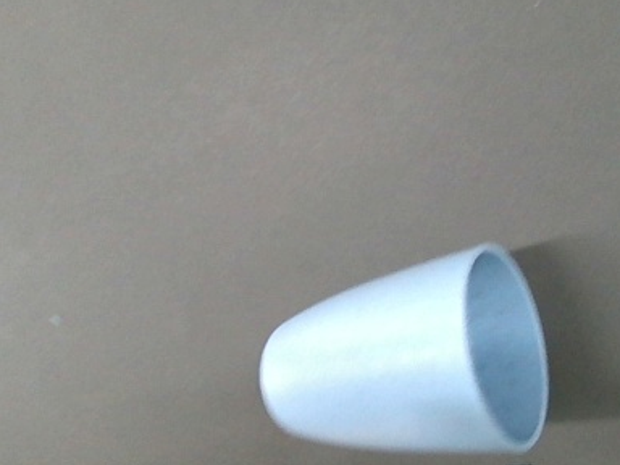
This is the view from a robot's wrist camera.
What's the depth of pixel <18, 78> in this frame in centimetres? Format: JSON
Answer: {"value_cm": 39.0}
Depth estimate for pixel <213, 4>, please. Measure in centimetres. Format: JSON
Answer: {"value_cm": 31.5}
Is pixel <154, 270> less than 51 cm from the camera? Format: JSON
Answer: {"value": true}
